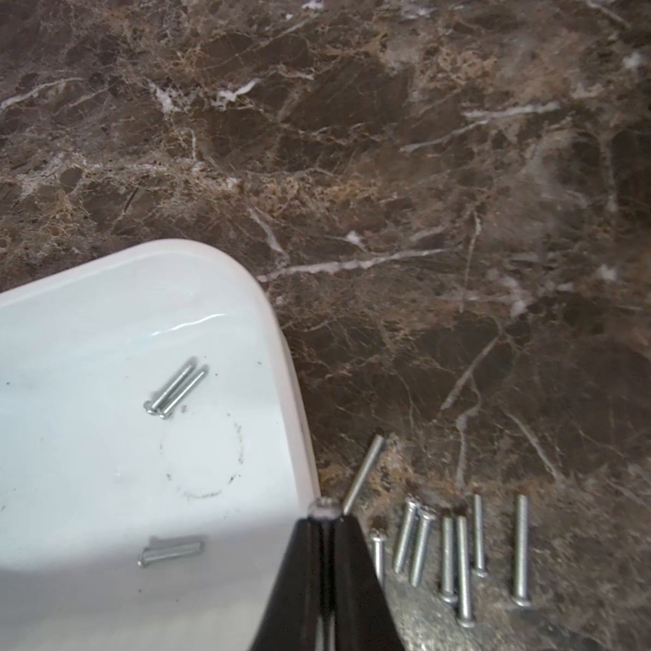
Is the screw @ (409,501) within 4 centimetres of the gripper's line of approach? No
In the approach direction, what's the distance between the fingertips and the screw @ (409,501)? 2.5 inches.
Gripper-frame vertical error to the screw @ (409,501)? 2.4 inches down.
